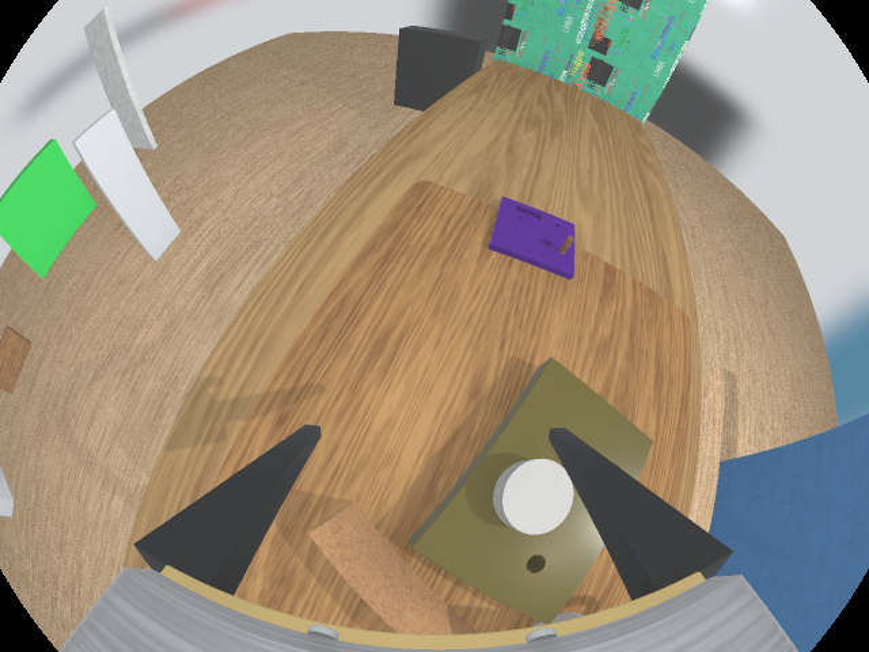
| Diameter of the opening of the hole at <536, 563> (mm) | 15 millimetres |
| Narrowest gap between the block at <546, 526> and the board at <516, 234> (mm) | 111 millimetres |
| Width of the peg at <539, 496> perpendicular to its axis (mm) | 52 millimetres |
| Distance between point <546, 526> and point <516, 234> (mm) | 277 millimetres |
